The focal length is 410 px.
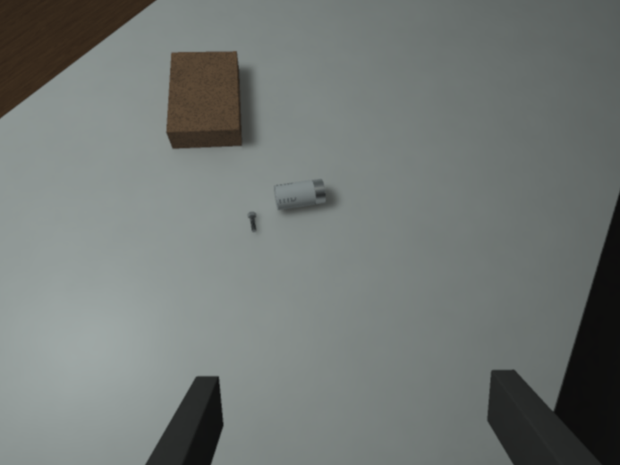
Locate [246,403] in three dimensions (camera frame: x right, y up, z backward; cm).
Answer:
(-5.3, -14.4, -34.3)

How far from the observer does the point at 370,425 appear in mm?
341

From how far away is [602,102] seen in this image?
526mm

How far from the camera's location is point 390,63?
533 mm

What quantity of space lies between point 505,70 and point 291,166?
331mm

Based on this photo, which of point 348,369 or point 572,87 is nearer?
point 348,369

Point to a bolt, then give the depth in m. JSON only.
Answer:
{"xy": [252, 220], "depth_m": 0.412}

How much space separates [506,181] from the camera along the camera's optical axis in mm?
461

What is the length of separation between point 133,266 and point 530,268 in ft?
1.298

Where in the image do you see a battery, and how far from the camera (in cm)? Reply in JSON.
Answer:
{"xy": [300, 194], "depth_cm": 40.8}

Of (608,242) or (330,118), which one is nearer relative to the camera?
(330,118)

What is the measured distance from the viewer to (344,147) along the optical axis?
1.532 feet

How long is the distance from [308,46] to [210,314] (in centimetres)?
37.0

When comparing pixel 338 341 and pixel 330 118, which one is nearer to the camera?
pixel 338 341

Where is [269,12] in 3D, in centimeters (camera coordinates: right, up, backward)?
(-5.6, 30.4, -56.1)

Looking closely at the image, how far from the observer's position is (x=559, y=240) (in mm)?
431

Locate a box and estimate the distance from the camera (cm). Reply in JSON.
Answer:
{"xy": [204, 100], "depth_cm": 44.7}

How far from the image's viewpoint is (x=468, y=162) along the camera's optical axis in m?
0.469

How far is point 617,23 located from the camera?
600 millimetres

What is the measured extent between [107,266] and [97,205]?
71 millimetres
